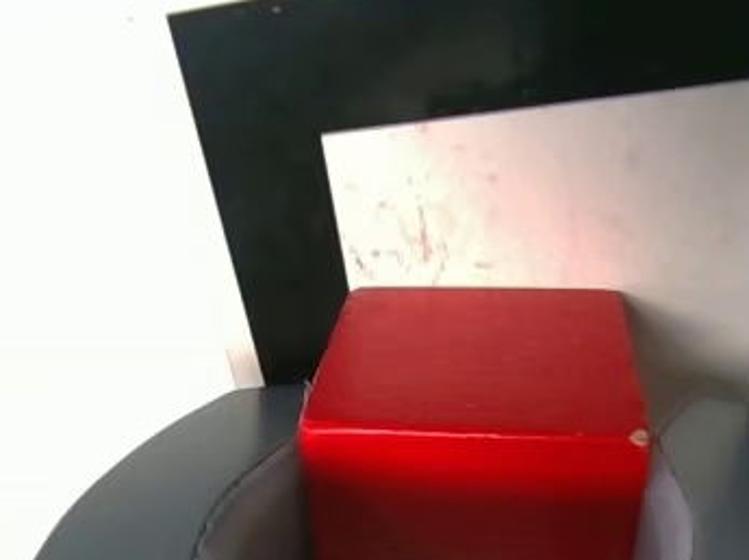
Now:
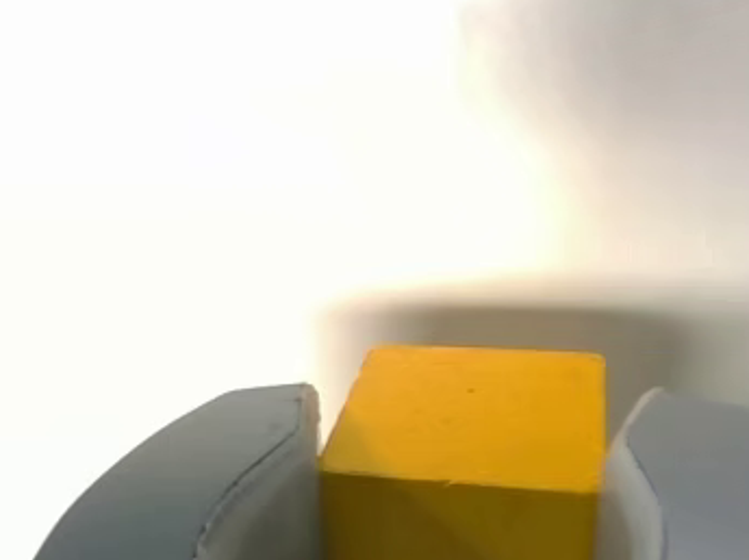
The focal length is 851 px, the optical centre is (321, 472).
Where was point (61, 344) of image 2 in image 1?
out of view
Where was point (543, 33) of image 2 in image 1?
out of view
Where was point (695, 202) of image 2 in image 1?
out of view
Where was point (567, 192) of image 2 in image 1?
out of view
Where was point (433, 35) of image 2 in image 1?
out of view
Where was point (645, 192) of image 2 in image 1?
out of view
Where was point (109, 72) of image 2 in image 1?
out of view
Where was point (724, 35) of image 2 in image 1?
out of view
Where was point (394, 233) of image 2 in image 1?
out of view
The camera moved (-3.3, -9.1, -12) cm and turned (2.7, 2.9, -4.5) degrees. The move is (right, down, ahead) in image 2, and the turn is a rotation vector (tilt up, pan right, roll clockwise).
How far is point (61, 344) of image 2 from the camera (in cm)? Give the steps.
In image 1: out of view, so can't triangulate
Estimated depth ≈ 21.1 cm
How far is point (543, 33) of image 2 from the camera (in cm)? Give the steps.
In image 1: out of view, so can't triangulate
Estimated depth ≈ 14.8 cm
